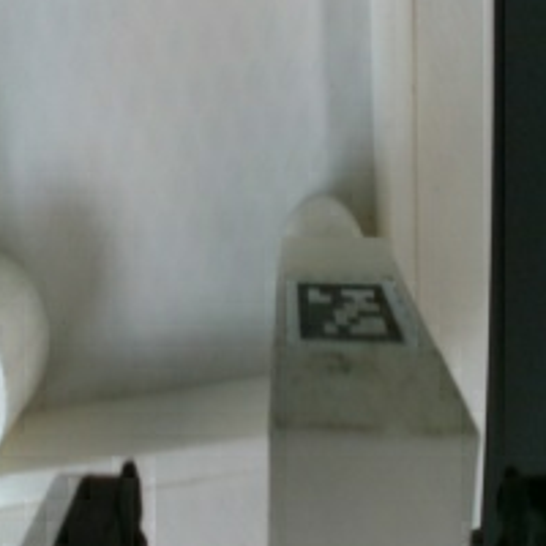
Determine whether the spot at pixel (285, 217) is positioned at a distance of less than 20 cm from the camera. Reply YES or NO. YES
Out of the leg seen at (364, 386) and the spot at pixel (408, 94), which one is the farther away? spot at pixel (408, 94)
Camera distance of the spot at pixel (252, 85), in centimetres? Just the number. 14.5
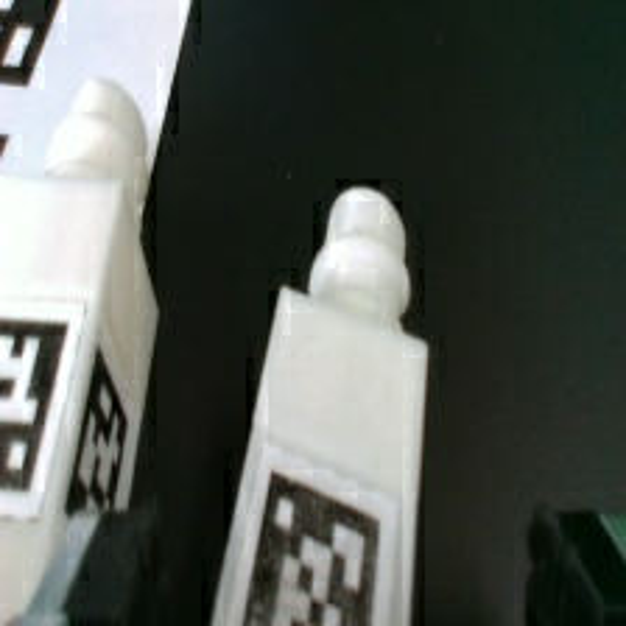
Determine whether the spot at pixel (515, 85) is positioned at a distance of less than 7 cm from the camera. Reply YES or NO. NO
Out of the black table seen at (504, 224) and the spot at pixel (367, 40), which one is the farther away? spot at pixel (367, 40)
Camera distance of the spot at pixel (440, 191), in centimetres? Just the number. 14.5
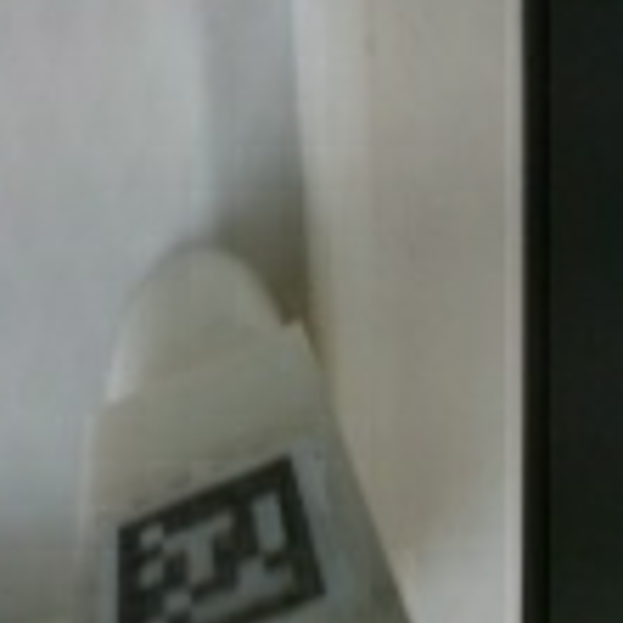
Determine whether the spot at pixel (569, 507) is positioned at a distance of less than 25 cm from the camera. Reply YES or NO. YES
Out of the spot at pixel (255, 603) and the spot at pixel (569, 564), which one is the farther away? spot at pixel (569, 564)
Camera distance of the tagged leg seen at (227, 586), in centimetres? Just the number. 9.0
